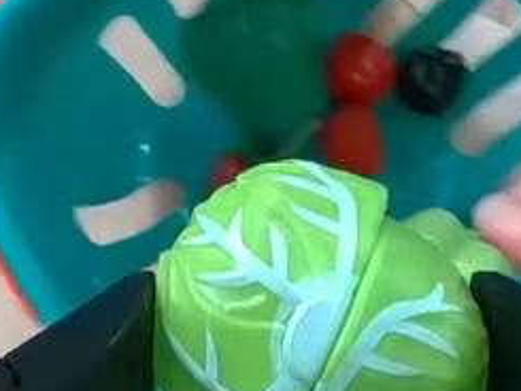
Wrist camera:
Q1. Scanned at equal distance, which of the black berry seen at (432, 79) or the green toy cabbage seen at (324, 334) would fill fewer pixels of a time-of-flight sensor's image?
A1. The black berry

Q2. If this photo were flipped horizontally, left to right, would the black berry seen at (432, 79) be on the right or left side of the green toy cabbage seen at (324, 334)?
A2. Left

Q3. Tap the black berry seen at (432, 79) on its left side, camera view. Does the black berry seen at (432, 79) end up closer or farther, relative to the green toy cabbage seen at (324, 334)?
A3. Farther

Q4. If I pad the canvas so the red cherry seen at (360, 66) ends up centred, which side needs the extra padding, right or left?
A4. Right

Q5. In 'the black berry seen at (432, 79) is ___ the camera than the green toy cabbage seen at (324, 334)', which phrase, farther from or closer to, would make the sentence wrong?
A5. Closer to

Q6. A robot reported the green toy cabbage seen at (324, 334) as the more distant object compared with the red cherry seen at (360, 66). Was that report accurate?
A6. No

